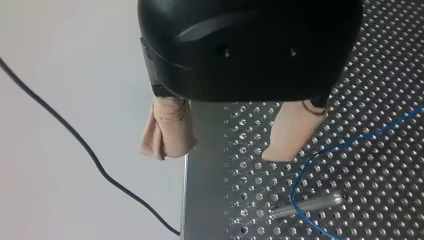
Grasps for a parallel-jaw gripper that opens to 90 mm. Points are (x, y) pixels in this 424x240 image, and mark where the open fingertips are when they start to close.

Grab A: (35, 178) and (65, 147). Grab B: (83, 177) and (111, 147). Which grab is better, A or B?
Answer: B

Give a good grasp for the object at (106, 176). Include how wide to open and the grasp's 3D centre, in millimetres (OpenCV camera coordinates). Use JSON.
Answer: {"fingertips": [[83, 165], [105, 146]], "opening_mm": 29, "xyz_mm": [-131, 29, 332]}

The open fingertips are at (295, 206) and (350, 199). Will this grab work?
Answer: Yes

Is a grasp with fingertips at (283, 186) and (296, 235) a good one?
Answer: No

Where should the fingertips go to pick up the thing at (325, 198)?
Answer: [[316, 185], [327, 218]]

